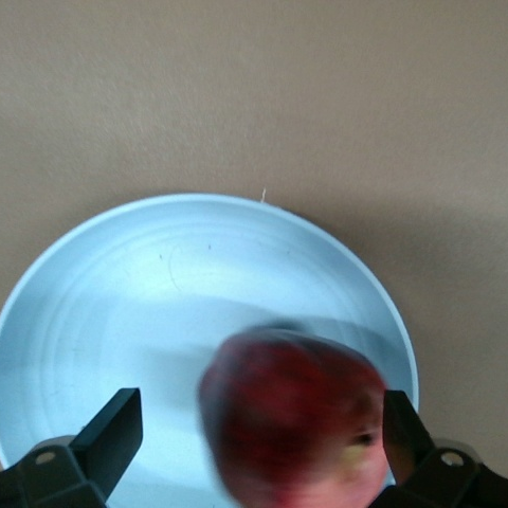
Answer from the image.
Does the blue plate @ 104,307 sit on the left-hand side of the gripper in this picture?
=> yep
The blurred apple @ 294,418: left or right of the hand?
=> right
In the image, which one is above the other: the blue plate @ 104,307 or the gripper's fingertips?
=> the blue plate @ 104,307
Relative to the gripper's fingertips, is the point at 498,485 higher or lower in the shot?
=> lower
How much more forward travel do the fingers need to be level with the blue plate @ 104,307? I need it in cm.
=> 3.1
